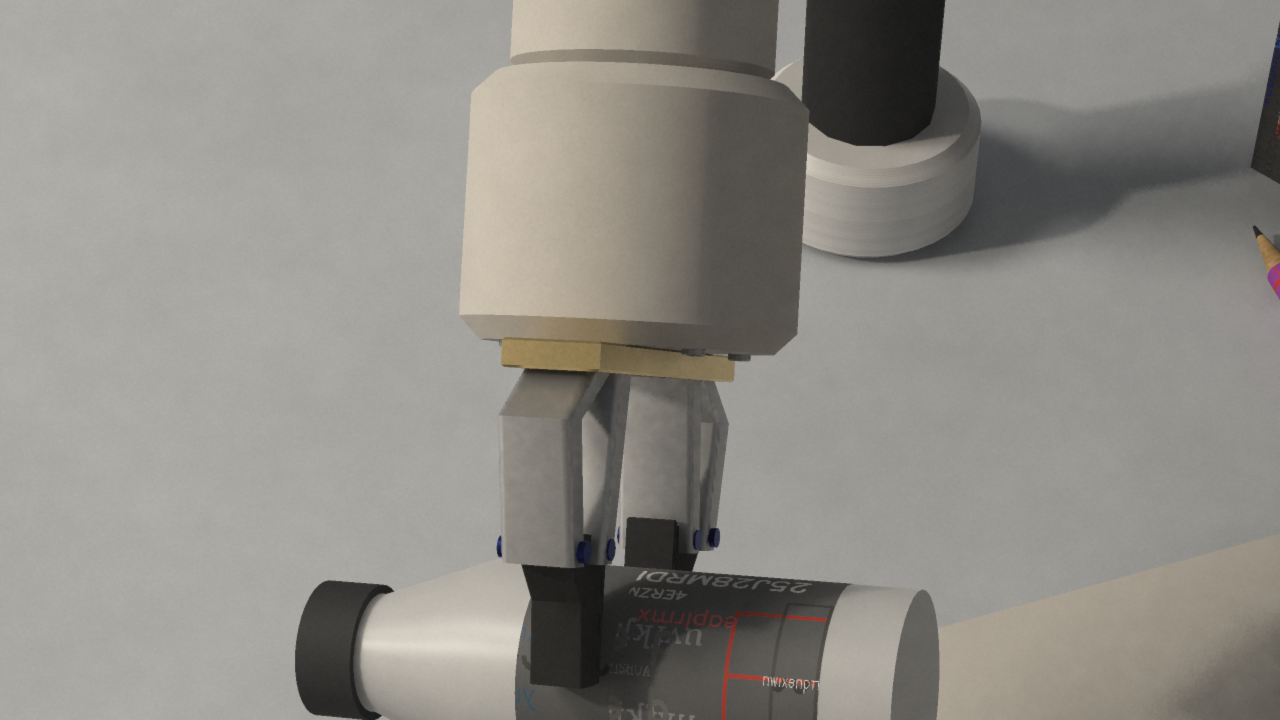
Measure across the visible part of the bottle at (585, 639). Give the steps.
Physical size ~ 13.8 cm
Endpoints: (296, 639), (938, 639)
Size in pixels = 938 - 296 = 642 px
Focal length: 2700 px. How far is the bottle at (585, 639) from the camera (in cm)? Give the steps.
Depth = focal length * physical size / size in pixels = 2700 * 13.8 / 642 = 58.0 cm
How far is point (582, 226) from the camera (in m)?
0.544
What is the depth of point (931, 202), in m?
0.812
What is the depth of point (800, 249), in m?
0.572
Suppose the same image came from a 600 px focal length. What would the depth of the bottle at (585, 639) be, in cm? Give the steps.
Depth = focal length * physical size / size in pixels = 600 * 13.8 / 642 = 12.9 cm
